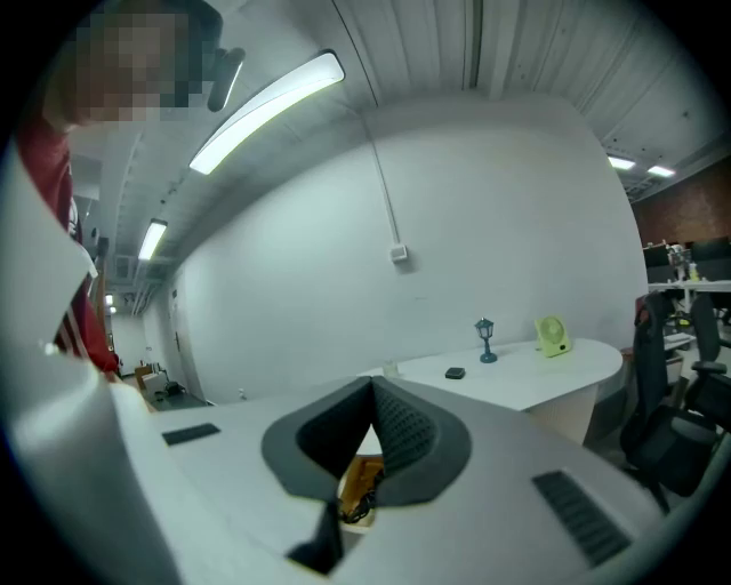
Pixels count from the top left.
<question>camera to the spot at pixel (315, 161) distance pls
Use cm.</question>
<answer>Looks like 115 cm.</answer>
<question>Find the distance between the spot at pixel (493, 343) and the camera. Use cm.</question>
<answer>Maybe 80 cm.</answer>
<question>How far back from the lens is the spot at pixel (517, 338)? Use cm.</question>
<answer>I'd say 76 cm.</answer>
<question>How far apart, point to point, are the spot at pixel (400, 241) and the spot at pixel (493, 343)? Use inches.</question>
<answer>Around 31 in, point to point.</answer>
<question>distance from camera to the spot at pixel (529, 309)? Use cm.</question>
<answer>Somewhere near 74 cm.</answer>
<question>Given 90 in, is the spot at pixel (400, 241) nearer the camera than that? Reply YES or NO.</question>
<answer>YES.</answer>
